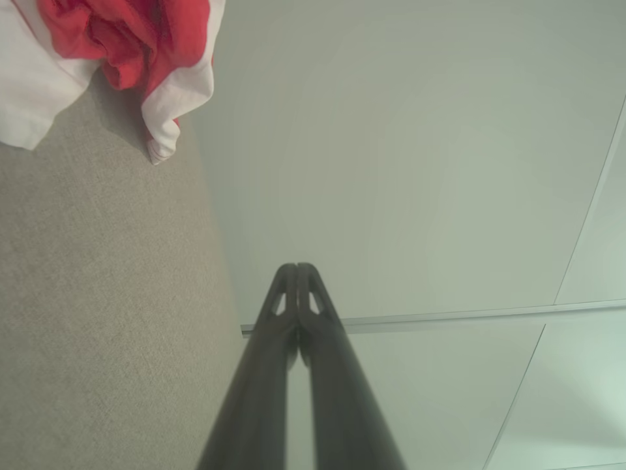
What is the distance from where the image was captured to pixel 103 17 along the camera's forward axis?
6.12 inches

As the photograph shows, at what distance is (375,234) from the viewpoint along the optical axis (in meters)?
0.862

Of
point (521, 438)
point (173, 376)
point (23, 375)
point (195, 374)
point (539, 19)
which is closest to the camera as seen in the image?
point (23, 375)

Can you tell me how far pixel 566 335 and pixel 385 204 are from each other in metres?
0.801

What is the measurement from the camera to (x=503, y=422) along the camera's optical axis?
124.3cm

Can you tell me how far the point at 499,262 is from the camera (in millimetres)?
917

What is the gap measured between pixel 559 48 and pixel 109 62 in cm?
75.7

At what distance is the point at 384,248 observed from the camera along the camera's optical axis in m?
0.881

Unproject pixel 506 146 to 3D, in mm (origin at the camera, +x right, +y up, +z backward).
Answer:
(447, 205, -758)

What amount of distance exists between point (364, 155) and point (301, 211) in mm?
204

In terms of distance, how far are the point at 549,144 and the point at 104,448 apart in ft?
2.960

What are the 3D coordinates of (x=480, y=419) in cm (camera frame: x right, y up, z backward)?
(65.5, -72.1, -122.5)

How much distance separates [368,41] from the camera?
606mm

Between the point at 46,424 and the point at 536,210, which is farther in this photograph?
the point at 536,210

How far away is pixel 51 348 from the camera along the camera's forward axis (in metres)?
0.158

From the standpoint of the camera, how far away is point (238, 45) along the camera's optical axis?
65.4 centimetres

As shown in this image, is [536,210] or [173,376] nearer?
[173,376]

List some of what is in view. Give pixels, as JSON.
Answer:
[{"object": "garment", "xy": [100, 59]}]
